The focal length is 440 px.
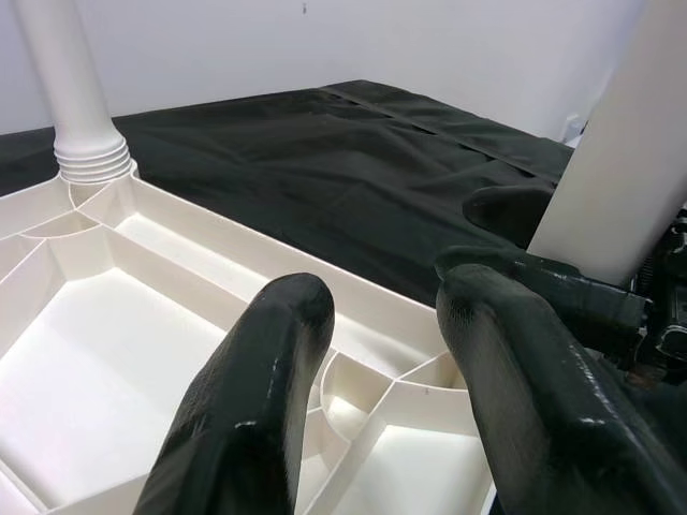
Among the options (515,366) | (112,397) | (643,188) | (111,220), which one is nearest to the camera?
(515,366)

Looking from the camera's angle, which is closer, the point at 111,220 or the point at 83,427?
the point at 83,427

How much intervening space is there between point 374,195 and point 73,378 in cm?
30.3

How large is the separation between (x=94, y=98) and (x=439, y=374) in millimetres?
296

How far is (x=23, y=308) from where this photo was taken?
251mm

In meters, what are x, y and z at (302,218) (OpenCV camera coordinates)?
(-0.042, -0.035, 0.399)

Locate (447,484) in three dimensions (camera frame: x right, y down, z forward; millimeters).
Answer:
(44, 101, 194)

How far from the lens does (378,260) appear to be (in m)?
0.350

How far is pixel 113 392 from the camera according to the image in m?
0.222

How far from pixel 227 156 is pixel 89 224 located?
0.236 m

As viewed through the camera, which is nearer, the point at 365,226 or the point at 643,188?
the point at 643,188

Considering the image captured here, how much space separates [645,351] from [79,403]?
250mm

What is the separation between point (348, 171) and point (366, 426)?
0.335 meters

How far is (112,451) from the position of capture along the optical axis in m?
0.195

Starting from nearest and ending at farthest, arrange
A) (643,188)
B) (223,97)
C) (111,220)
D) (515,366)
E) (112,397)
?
(515,366)
(643,188)
(112,397)
(111,220)
(223,97)

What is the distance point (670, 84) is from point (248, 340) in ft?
0.508

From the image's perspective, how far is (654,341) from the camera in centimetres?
15.8

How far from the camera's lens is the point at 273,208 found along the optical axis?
41.2 cm

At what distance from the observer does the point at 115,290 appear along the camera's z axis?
0.283m

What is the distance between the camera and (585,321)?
0.160 m

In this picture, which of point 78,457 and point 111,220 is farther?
point 111,220

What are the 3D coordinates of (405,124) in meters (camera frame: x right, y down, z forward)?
(0.088, -0.203, 0.675)

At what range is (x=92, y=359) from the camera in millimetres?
237
